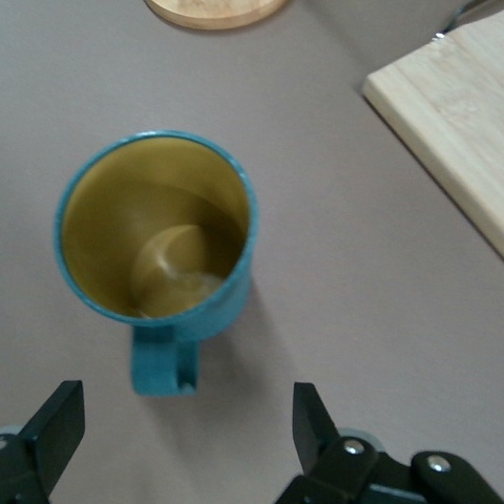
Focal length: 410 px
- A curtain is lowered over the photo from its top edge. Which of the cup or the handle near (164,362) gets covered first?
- the cup
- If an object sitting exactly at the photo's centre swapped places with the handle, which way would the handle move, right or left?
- right
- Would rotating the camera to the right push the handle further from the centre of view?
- yes
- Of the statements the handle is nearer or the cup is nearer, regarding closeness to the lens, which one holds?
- the handle is nearer
